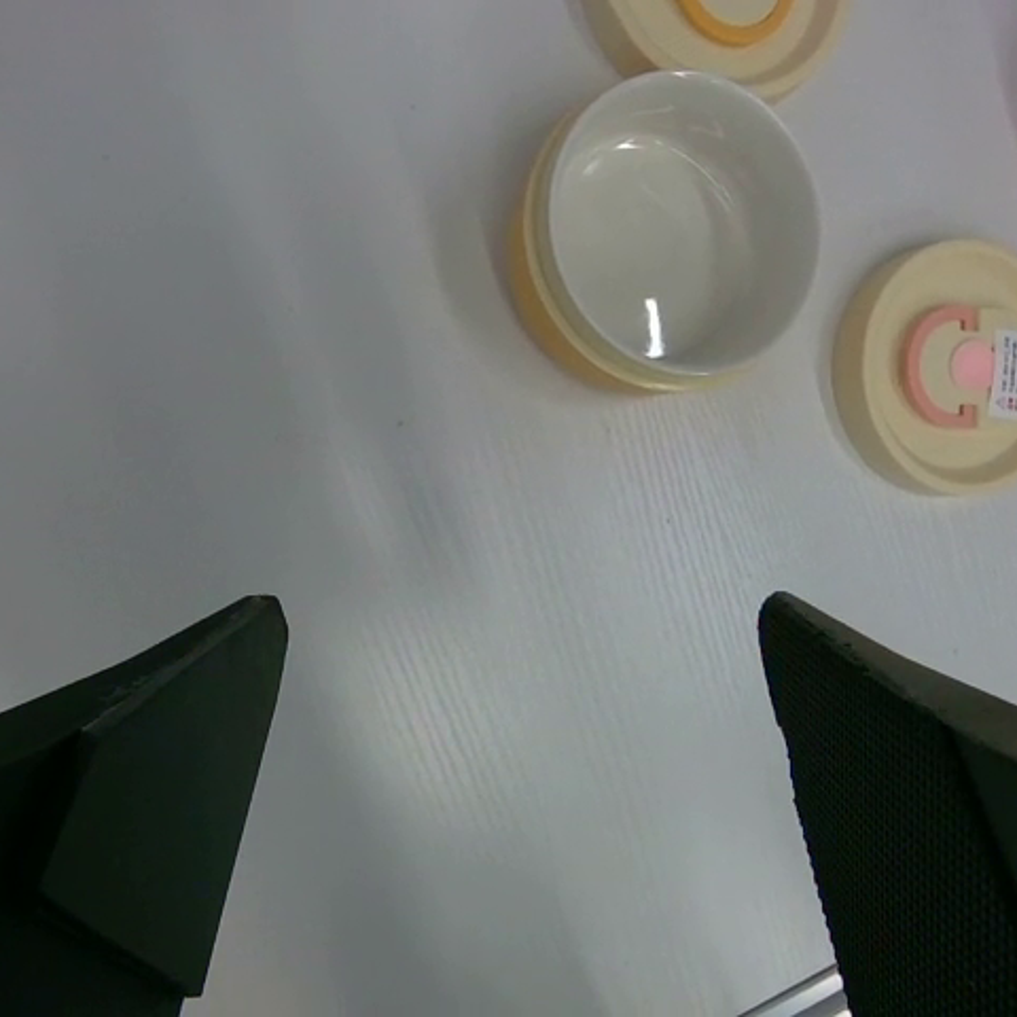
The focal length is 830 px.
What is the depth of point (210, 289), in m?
0.304
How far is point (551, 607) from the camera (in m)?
0.339
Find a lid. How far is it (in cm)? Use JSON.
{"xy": [952, 359], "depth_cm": 36.5}
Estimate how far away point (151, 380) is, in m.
0.300
